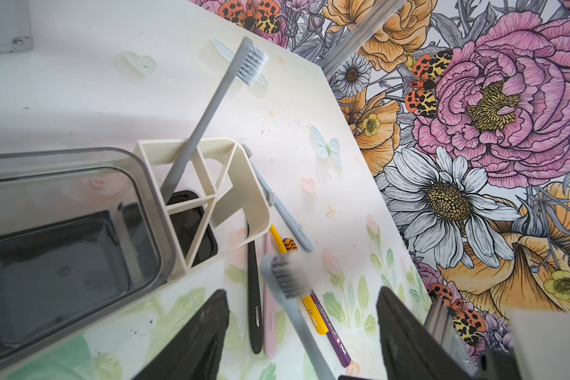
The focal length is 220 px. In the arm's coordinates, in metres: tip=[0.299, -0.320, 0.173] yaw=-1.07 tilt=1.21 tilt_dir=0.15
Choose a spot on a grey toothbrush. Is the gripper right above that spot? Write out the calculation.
Grey toothbrush: pixel (249, 60)
Spot straight below the gripper: (180, 322)
Error right in the picture ~ -0.050 m (measured parallel to the ground, though from here the point appears right of the landing spot)
Error up in the picture ~ 0.107 m
Picture right, in the arm's axes = (cos(yaw), sin(yaw)) = (cos(-1.07), sin(-1.07)) = (0.480, -0.877)
Picture up, in the arm's axes = (-sin(yaw), cos(yaw)) = (0.877, 0.480)
Move = error right * picture right + error up * picture up = -0.050 * (0.480, -0.877) + 0.107 * (0.877, 0.480) = (0.070, 0.095) m
New position = tip + move = (0.299, -0.320) + (0.070, 0.095) = (0.369, -0.225) m
Distance to move = sqrt(0.070**2 + 0.095**2) = 0.118 m
Lined up (within 0.02 m)? 0.118 >= 0.02, so no
